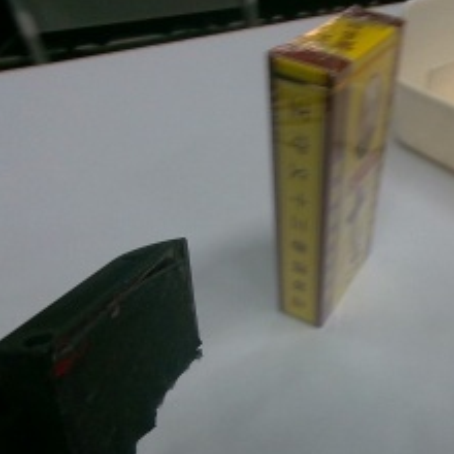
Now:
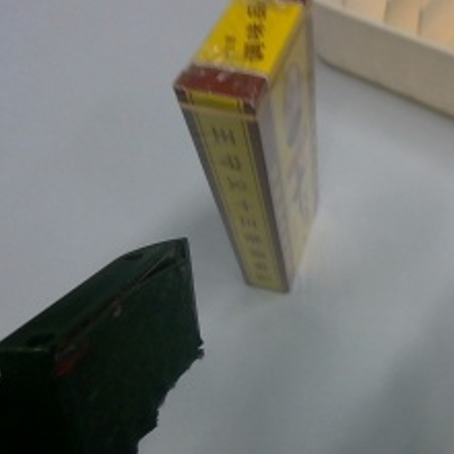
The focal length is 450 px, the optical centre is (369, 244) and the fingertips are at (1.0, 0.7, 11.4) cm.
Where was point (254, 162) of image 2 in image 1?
[322, 146]
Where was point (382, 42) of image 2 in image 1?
out of view
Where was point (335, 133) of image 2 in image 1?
[397, 200]
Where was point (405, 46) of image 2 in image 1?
out of view
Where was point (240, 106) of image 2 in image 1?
[322, 75]
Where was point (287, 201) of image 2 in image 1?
[342, 215]
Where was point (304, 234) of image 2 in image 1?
[349, 273]
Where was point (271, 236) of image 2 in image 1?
[318, 247]
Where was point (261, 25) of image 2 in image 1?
[355, 32]
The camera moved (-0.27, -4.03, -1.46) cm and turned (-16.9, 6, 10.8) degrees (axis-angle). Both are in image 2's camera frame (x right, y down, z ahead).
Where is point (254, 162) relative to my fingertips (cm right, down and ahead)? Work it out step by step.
Same point in image 1: (322, 146)
Lens distortion: small
Without the rotation = (322, 146) rotated by (16.9, -6, -10.8) degrees = (231, 7)
Shift in y = 7 - 162 = -155 px
Pixels from centre = 7 - 244 = -237 px
Depth = (focal length * move down - pixels from centre * move ahead) / shift = (450 * (-4.03) - (-237) * (-1.46)) / (-155) = (-1813.5 - 346.02) / (-155) = -2159.52 / (-155) = 13.9 cm
Right of the camera = (x - centre x) * depth / focal length = (254 - 369) * 13.9 / 450 = -3.6 cm
Down from the camera = (y - centre y) * depth / focal length = (162 - 244) * 13.9 / 450 = -2.5 cm
From the fingertips = (right, down, depth) - fingertips = (-3.6, -2.5, 13.9) - (1.0, 0.7, 11.4) = (-4.6, -3.2, 2.5) cm
Between the fingers? no
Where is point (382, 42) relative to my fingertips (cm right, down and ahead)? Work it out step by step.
Same point in image 1: out of view, so can't triangulate
Estimated depth ≈ 26.0 cm
Right of the camera = (x - centre x) * depth / focal length = (382 - 369) * 26.0 / 450 = 0.8 cm
Down from the camera = (y - centre y) * depth / focal length = (42 - 244) * 26.0 / 450 = -11.7 cm
From the fingertips = (right, down, depth) - fingertips = (0.8, -11.7, 26.0) - (1.0, 0.7, 11.4) = (-0.2, -12.4, 14.6) cm
Between the fingers? no
